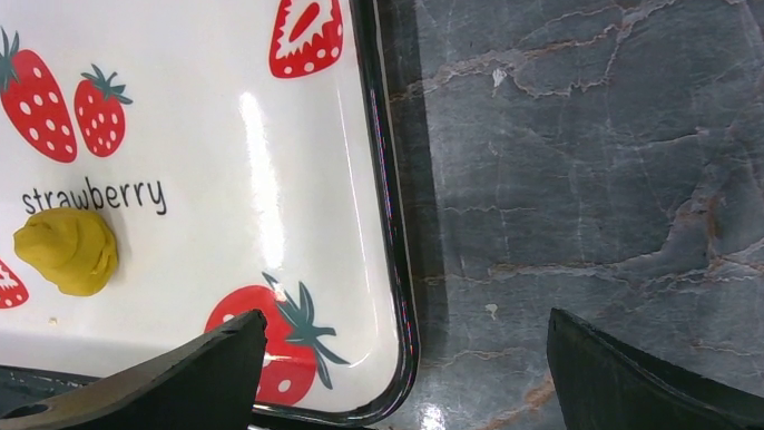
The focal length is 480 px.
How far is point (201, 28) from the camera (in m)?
0.185
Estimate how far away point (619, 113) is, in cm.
14.4
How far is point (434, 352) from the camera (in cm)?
19.7
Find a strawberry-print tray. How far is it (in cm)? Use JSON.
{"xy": [186, 116], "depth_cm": 20.2}
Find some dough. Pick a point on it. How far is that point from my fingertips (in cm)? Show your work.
Where the fingertips would meet: at (404, 319), depth ≈ 14.9 cm
Dough: at (65, 242), depth ≈ 22.1 cm
Forward = object depth - fingertip depth = 22.1 - 14.9 = 7.2 cm
Right of the fingertips ≈ -15.8 cm
Down from the fingertips ≈ -2.7 cm
Straight-line distance = sqrt(forward^2 + right^2 + down^2) = sqrt(7.2^2 + (-15.8)^2 + (-2.7)^2) = 17.6 cm
